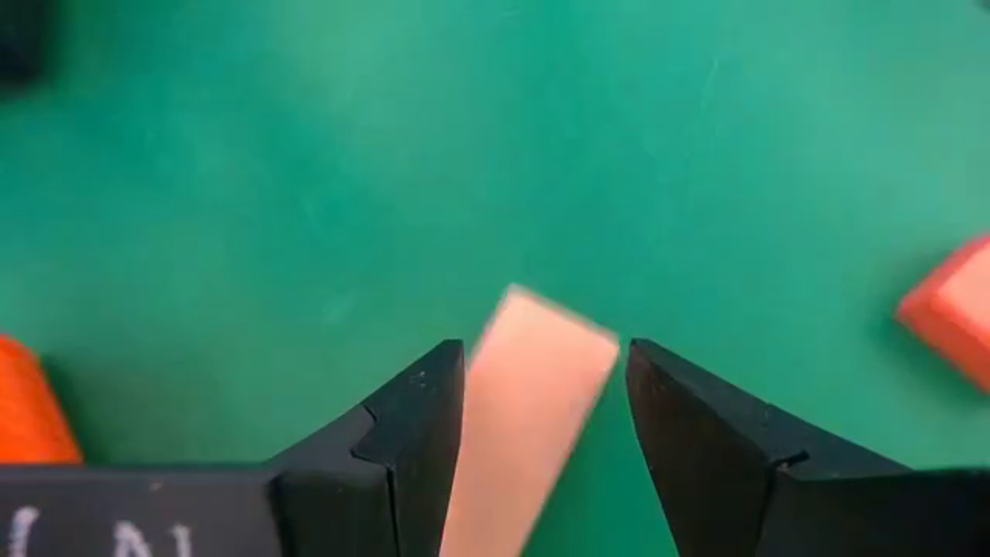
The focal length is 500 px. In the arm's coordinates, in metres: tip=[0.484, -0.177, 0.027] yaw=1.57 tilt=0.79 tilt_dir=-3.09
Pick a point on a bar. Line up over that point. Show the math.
Bar: pixel (526, 406)
Going straight down, the gripper lands at: (545, 376)
Error right in the picture ≈ -0.004 m
Error up in the picture ≈ -0.006 m
Picture right, in the arm's axes = (cos(yaw), sin(yaw)) = (cos(1.57), sin(1.57)) = (0.001, 1.000)
Picture up, in the arm's axes = (-sin(yaw), cos(yaw)) = (-1.000, 0.001)
Move = error right × picture right + error up × picture up = -0.004 × (0.001, 1.000) + (-0.006) × (-1.000, 0.001) = (0.006, -0.004) m
Target = tip + move = (0.484, -0.177) + (0.006, -0.004) = (0.490, -0.181) m
Length of the move = √(0.006² + (-0.004)²) = 0.007 m
Lined up already (within 0.02 m)? 0.007 < 0.02, so yes
